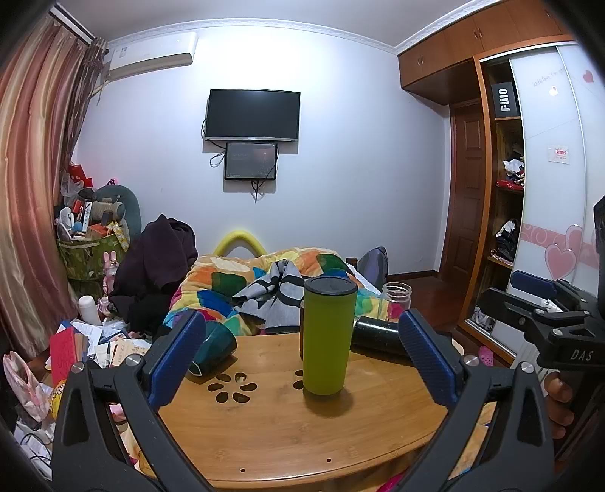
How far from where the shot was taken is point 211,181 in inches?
67.02

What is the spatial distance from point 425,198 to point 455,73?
4.513 feet

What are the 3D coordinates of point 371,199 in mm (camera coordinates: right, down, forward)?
(629, -419, 2062)

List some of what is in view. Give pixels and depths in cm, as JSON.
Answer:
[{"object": "dark green mug", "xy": [213, 350], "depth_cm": 32.7}, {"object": "green cup", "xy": [328, 337], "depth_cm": 26.0}, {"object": "patchwork quilt", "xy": [241, 279], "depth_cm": 96.8}, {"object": "round wooden table", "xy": [287, 435], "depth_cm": 21.9}]

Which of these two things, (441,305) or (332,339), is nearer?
(332,339)

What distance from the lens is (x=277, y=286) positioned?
0.779 m

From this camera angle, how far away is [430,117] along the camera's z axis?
200.6cm

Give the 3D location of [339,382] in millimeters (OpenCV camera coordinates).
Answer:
(51, 192, 282)

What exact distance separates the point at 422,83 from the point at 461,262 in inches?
73.92

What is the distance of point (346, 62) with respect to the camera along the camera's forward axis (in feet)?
5.476

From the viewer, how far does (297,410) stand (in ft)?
0.870

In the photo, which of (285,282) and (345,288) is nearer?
(345,288)

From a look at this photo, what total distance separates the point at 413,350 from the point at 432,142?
105.70 inches

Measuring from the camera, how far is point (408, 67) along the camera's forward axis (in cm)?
164.2

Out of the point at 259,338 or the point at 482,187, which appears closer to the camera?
the point at 259,338

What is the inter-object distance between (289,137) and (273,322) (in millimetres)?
1528

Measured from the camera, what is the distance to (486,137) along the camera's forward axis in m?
1.059

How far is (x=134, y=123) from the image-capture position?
54.61 inches
